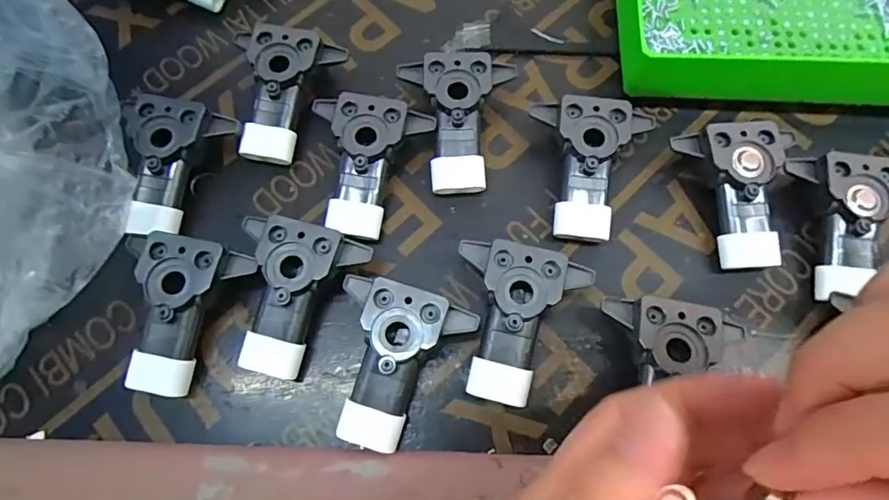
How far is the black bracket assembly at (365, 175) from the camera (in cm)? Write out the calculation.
Opposite edges: (373, 95), (373, 240)
Physical size ≈ 6.8 cm
Size in pixels = 240 − 95 = 145 px
Focal length ≈ 500 px
Depth = focal length × physical size ÷ size in pixels = 500 × 6.8 ÷ 145 = 23.4 cm
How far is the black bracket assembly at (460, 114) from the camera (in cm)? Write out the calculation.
Opposite edges: (456, 50), (456, 194)
Physical size ≈ 7.1 cm
Size in pixels = 194 − 50 = 144 px
Depth = focal length × physical size ÷ size in pixels = 500 × 7.1 ÷ 144 = 24.7 cm
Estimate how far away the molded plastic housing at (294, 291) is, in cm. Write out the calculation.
Opposite edges: (292, 218), (292, 380)
Physical size ≈ 7.0 cm
Size in pixels = 380 − 218 = 162 px
Depth = focal length × physical size ÷ size in pixels = 500 × 7.0 ÷ 162 = 21.6 cm
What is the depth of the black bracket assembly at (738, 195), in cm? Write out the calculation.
Opposite edges: (732, 122), (732, 270)
Physical size ≈ 6.9 cm
Size in pixels = 270 − 122 = 148 px
Depth = focal length × physical size ÷ size in pixels = 500 × 6.9 ÷ 148 = 23.3 cm
